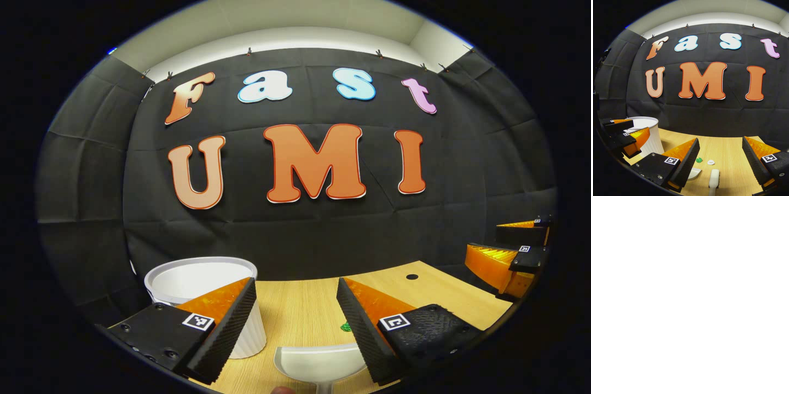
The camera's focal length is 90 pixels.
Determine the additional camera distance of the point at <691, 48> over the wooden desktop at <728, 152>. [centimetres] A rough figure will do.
14
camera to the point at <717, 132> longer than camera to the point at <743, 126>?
yes
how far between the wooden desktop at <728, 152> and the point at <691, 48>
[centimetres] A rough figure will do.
82
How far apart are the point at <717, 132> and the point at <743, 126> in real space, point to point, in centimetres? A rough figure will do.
20
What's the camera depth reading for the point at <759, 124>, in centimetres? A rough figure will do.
46
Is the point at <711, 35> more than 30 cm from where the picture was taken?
yes
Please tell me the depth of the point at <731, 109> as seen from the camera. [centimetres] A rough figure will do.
52
